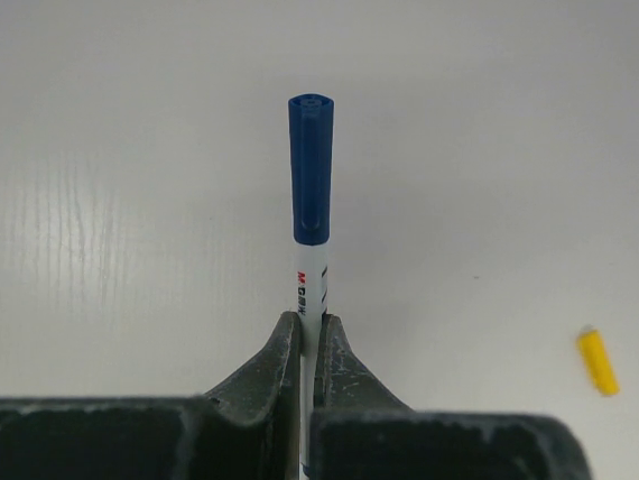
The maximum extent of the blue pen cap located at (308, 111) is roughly 41 millimetres.
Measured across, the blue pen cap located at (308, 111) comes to 11 millimetres.
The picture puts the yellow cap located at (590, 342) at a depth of 289 millimetres.
